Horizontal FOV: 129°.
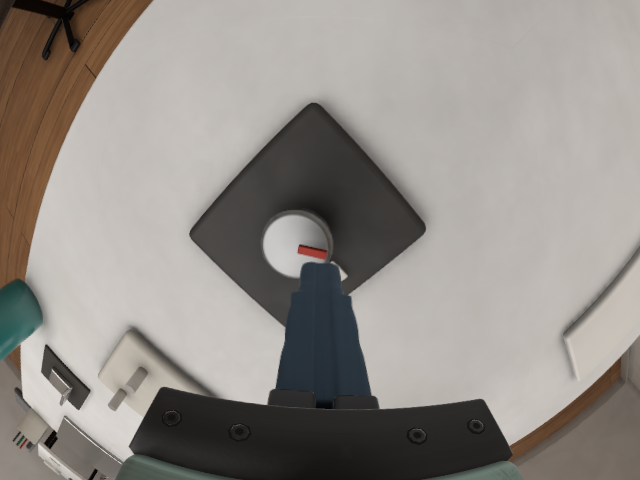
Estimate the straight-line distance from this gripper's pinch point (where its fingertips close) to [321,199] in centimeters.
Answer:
7.2

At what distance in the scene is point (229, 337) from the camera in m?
0.29

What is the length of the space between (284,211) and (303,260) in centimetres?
3.7

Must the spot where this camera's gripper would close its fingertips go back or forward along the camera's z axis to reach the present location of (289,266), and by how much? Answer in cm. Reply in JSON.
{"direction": "forward", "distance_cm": 3.5}

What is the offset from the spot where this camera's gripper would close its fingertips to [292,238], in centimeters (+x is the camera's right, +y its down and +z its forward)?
(-1.9, -2.2, 2.8)

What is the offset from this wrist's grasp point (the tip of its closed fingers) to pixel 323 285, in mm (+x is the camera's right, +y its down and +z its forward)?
(2, 1, -30)

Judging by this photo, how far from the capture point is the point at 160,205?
0.24 m

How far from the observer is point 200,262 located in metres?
0.26

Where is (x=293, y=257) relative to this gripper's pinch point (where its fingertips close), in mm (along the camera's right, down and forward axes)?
(-18, -9, 33)

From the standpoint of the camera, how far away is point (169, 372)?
0.971 feet

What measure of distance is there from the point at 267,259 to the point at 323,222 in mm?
48

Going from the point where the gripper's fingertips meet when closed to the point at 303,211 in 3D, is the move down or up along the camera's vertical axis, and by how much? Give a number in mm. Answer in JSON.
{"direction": "up", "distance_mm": 40}

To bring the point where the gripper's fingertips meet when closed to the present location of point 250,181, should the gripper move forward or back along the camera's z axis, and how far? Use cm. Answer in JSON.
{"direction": "forward", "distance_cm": 4.8}

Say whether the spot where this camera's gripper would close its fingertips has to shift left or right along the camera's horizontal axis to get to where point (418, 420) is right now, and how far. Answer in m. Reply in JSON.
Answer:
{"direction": "right", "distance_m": 0.022}

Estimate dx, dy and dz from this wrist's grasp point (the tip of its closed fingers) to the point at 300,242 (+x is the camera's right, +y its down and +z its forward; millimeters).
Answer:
(-13, -19, 29)

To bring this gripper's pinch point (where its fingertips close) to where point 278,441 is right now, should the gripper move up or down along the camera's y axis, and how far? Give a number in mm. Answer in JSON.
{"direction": "down", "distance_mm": 19}

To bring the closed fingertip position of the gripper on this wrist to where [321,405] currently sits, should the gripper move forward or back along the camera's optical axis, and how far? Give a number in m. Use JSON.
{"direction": "back", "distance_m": 0.097}

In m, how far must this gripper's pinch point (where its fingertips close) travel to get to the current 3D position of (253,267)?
0.09

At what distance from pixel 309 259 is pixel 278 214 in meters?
0.04

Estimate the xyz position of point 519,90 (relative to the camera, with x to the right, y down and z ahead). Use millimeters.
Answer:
(178, -134, 186)
